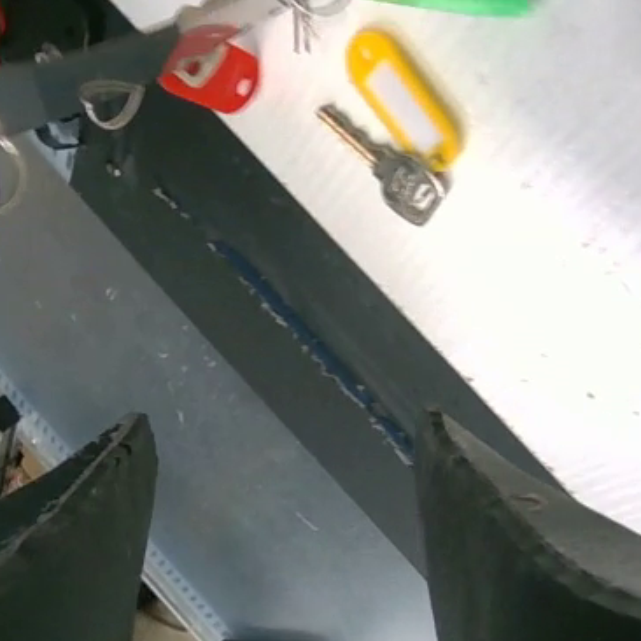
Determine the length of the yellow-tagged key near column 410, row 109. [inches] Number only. 1.9
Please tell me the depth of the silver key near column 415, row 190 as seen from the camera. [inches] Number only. 9.8
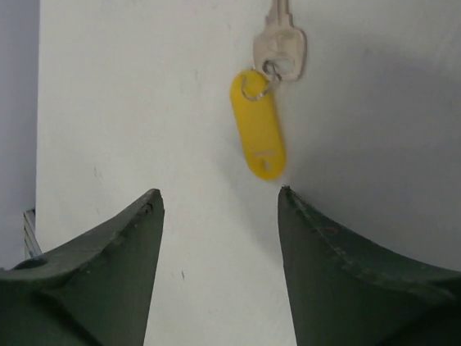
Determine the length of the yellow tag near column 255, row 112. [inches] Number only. 2.0
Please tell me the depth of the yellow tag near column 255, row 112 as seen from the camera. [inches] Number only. 6.2
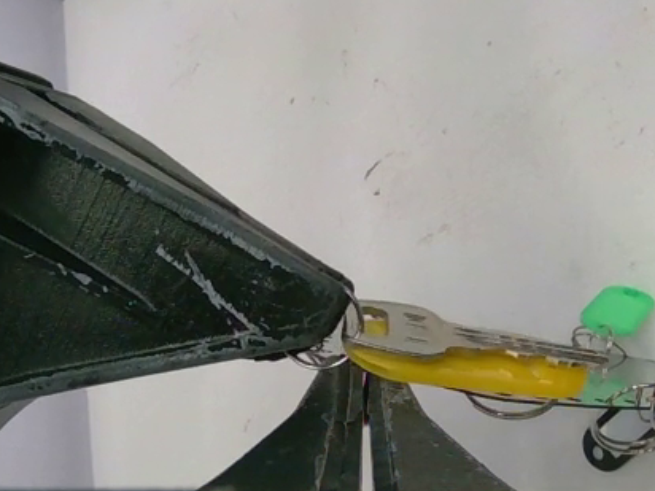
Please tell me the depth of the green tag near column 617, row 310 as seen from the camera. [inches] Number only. 12.2
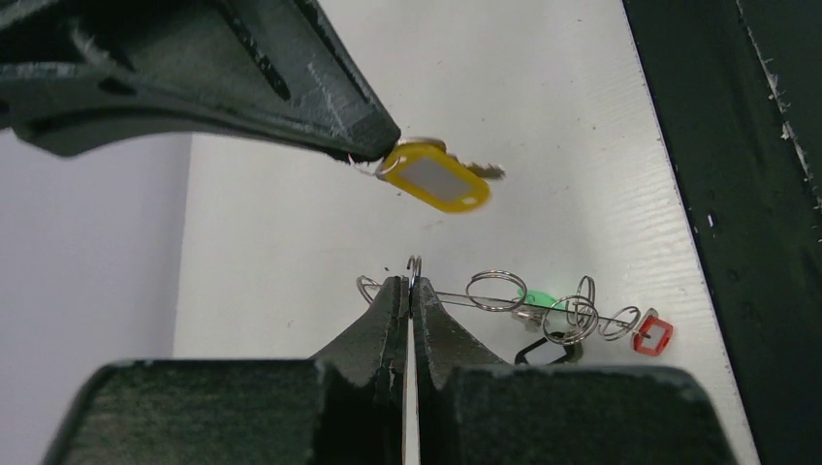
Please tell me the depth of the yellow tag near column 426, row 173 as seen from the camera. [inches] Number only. 5.8
